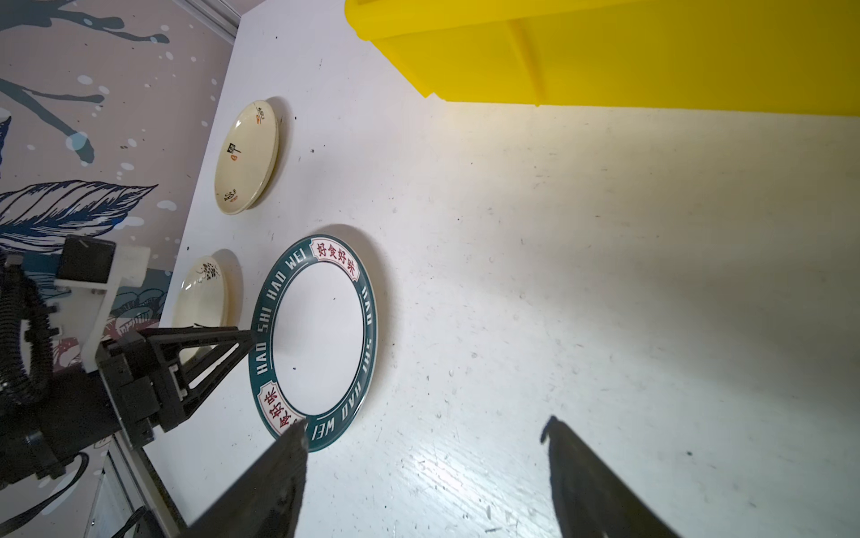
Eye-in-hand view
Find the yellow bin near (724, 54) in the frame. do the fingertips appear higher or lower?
lower

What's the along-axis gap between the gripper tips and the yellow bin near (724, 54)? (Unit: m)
0.086 meters

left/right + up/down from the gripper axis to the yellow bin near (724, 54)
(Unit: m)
right: 0.122 meters, up: 0.105 meters

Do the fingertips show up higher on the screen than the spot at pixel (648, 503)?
yes

